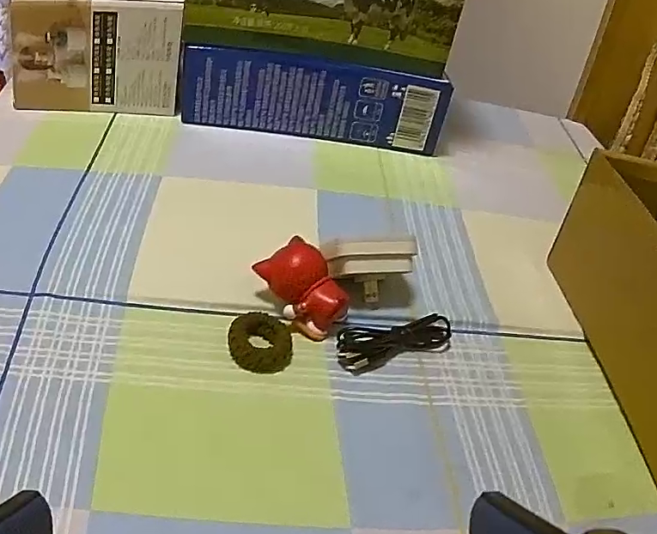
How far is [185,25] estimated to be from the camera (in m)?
0.58

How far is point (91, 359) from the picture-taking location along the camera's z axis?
0.39 meters

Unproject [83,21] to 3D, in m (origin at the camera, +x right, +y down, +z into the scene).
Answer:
(-0.232, -0.248, 0.566)

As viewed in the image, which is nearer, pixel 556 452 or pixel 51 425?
pixel 51 425

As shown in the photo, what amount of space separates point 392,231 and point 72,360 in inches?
11.75

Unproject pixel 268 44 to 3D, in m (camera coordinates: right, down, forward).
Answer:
(-0.055, -0.220, 0.602)

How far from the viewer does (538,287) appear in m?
0.55

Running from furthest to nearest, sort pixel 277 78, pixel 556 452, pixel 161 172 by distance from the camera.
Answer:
pixel 277 78, pixel 161 172, pixel 556 452

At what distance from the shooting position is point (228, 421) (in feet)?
1.23

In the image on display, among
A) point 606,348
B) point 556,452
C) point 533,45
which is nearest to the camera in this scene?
point 556,452

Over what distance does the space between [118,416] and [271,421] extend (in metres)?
0.09

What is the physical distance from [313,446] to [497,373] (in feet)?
0.53

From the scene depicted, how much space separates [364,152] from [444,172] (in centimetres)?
8.7

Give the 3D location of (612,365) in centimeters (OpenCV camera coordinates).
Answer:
(22.6, 7.2, 46.7)

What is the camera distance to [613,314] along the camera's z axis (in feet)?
1.54

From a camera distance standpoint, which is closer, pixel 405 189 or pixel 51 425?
pixel 51 425

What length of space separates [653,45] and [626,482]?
0.67 m

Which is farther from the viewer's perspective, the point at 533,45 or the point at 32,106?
the point at 533,45

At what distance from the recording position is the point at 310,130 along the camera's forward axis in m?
0.66

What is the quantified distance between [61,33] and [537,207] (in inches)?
20.39

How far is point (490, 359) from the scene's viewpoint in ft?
1.54

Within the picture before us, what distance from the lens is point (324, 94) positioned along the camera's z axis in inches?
25.08

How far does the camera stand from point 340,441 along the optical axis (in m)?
0.38
